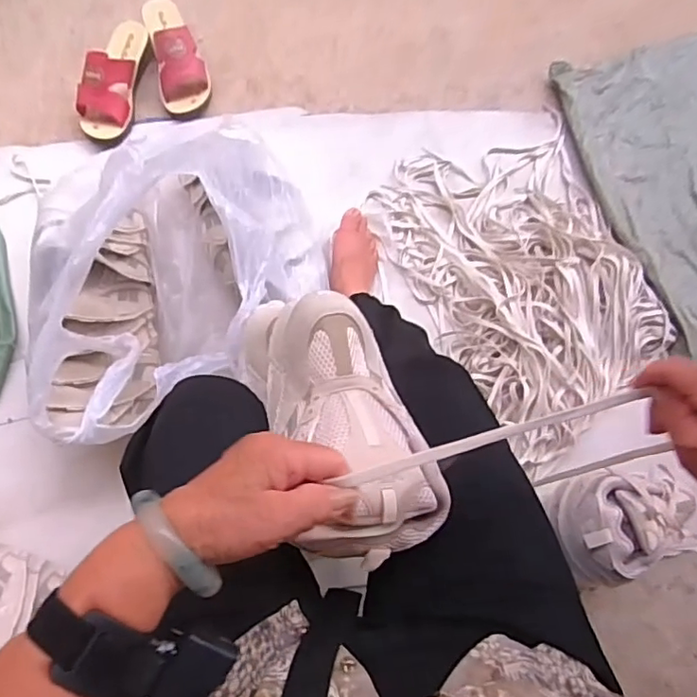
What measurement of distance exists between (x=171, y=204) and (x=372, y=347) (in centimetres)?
61.5

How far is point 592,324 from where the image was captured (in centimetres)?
94.4

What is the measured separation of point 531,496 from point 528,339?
16.93 inches

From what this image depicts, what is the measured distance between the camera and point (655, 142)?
3.681 feet

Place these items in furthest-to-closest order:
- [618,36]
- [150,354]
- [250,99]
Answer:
[618,36], [250,99], [150,354]

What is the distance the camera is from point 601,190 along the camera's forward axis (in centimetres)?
105.2

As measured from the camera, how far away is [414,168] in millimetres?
1056

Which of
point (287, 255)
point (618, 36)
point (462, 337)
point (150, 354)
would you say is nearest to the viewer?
point (287, 255)

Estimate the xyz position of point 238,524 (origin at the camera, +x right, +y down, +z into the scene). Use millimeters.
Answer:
(-55, 89, 271)

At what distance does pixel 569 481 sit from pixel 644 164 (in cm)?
63.7

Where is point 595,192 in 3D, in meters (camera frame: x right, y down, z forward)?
(0.406, -0.245, 1.057)

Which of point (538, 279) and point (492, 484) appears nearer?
point (492, 484)

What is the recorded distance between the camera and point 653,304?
968mm

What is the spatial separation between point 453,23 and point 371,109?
0.26m

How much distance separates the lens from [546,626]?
0.45 metres

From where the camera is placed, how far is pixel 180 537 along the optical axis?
26.4 centimetres

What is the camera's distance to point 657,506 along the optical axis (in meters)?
0.71

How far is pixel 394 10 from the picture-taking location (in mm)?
1222

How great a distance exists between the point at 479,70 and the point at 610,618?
0.97m

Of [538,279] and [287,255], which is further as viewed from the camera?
[538,279]

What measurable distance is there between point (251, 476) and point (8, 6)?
124.2 centimetres

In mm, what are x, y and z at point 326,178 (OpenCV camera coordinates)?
(-42, -271, 1024)

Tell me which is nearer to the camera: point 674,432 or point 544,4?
point 674,432
